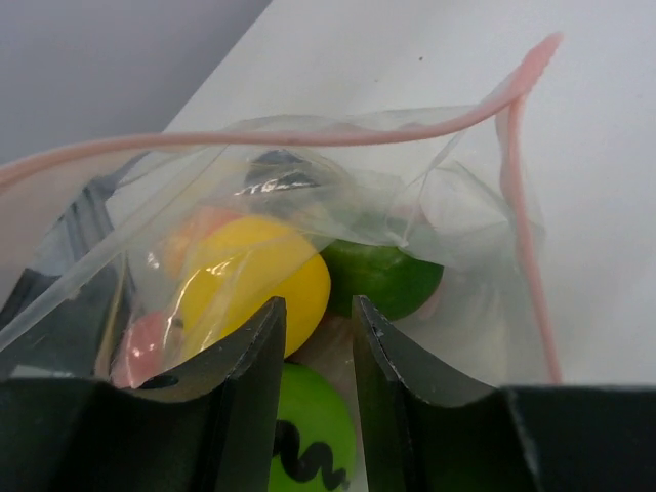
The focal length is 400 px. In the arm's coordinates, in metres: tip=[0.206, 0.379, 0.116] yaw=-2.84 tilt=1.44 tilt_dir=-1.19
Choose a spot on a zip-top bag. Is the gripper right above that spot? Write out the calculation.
Zip-top bag: pixel (451, 205)
Where the gripper would land: (414, 366)
Gap right in the picture ≈ 0.038 m
Gap up in the picture ≈ 0.093 m
Picture right, in the arm's axes = (cos(yaw), sin(yaw)) = (cos(-2.84), sin(-2.84)) = (-0.955, -0.297)
Picture up, in the arm's axes = (-sin(yaw), cos(yaw)) = (0.297, -0.955)
Move = gap right · picture right + gap up · picture up = 0.038 · (-0.955, -0.297) + 0.093 · (0.297, -0.955) = (-0.009, -0.100) m
Goal = tip + move = (0.206, 0.379) + (-0.009, -0.100) = (0.197, 0.279) m
Distance to move = √((-0.009)² + (-0.100)²) = 0.100 m
Lined up (within 0.02 m)? 0.100 ≥ 0.02, so no
